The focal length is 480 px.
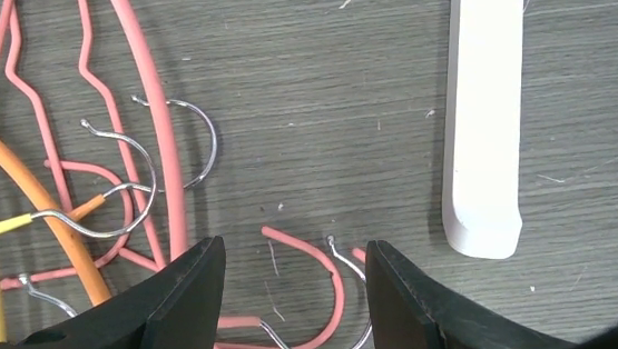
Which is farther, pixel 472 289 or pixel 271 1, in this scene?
pixel 271 1

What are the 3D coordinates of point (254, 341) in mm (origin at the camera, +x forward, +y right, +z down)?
(224, -26, 79)

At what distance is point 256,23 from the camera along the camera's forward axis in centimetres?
25.1

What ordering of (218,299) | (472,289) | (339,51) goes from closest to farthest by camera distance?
(218,299) → (472,289) → (339,51)

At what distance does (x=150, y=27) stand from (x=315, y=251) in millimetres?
145

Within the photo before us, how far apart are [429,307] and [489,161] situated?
5.47 inches

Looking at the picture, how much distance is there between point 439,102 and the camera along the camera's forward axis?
0.240 meters

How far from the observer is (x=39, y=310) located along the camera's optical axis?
23.0 cm

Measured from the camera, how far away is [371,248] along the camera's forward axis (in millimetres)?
140

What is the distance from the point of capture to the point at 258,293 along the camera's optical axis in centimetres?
22.8

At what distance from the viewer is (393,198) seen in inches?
9.16

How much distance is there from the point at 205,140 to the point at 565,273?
0.603ft

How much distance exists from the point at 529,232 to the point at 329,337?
10.7 cm

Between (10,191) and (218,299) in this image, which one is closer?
(218,299)

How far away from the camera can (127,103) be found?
0.246m

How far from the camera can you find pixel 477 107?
217mm

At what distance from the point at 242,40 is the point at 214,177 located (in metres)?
0.072

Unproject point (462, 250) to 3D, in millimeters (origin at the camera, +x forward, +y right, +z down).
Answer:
(206, 66, 33)

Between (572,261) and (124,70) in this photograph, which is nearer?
(572,261)

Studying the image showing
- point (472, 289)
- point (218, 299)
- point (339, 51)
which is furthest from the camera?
point (339, 51)

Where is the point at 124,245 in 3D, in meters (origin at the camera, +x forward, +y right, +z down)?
(0.233, -0.091, 0.035)

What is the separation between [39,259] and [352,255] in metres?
0.155

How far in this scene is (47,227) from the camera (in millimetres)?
237
